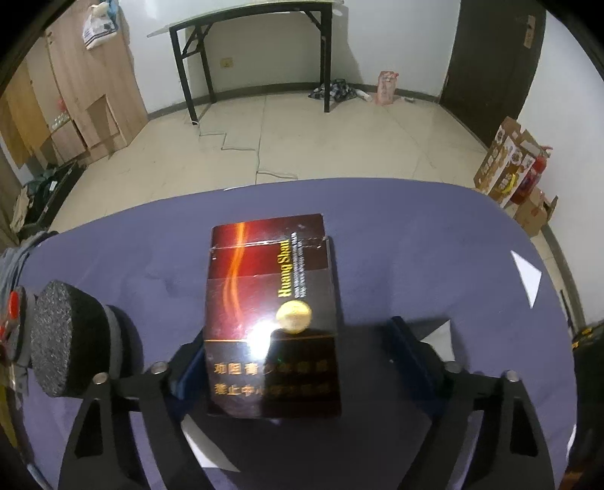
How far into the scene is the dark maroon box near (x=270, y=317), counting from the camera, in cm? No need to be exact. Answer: Estimated at 10 cm.
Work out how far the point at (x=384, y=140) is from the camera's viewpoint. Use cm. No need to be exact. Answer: Looks like 108 cm.
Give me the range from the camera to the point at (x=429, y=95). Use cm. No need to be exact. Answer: Estimated at 140 cm.
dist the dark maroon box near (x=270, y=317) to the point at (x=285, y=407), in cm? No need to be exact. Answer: Best guess: 4 cm.
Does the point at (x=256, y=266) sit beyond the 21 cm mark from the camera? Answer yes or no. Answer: no
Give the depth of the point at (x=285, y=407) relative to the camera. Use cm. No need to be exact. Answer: 8 cm, roughly.
